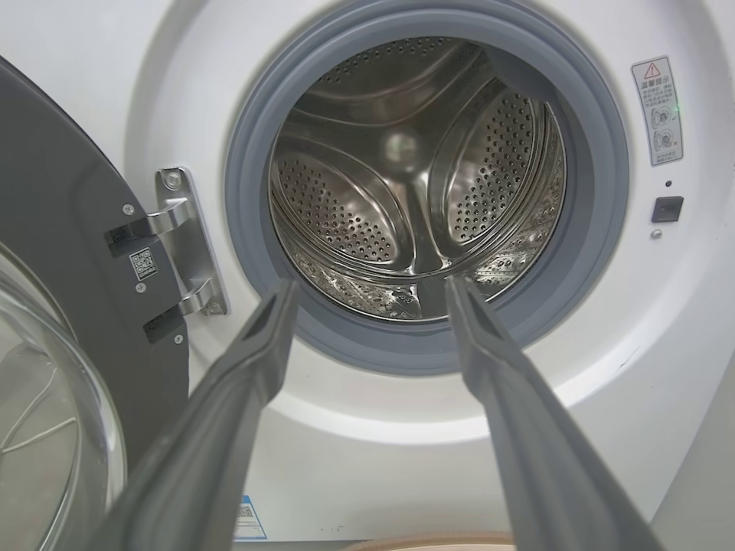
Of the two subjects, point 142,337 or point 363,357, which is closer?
point 142,337

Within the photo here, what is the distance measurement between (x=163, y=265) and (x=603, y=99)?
35.7cm

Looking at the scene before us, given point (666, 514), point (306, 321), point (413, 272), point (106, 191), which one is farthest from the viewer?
point (413, 272)

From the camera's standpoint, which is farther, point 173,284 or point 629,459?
point 629,459

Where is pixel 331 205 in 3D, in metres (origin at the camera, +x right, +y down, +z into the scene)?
(-0.071, -0.135, 0.727)

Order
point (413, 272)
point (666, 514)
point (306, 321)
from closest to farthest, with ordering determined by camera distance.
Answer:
point (306, 321) → point (666, 514) → point (413, 272)

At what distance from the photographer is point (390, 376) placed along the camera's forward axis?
0.41 meters

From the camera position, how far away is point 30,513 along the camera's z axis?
24.1 cm

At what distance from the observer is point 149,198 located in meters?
0.32

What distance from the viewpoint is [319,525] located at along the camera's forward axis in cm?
51.6

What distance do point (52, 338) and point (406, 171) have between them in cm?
59.8

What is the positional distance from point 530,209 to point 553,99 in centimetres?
40.7

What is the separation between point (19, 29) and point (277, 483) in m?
0.50

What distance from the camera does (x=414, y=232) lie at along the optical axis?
2.437 ft

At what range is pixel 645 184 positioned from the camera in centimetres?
29.9

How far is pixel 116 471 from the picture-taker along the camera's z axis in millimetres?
196

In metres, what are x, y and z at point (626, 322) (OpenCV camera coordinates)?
(0.256, 0.047, 0.362)

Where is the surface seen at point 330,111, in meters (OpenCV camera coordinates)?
(-0.063, -0.275, 0.626)

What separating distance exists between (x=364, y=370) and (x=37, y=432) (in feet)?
0.88

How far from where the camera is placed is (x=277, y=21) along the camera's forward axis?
25.7 cm

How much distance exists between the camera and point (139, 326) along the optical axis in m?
0.28

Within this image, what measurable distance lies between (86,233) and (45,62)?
136mm

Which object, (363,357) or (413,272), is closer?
(363,357)
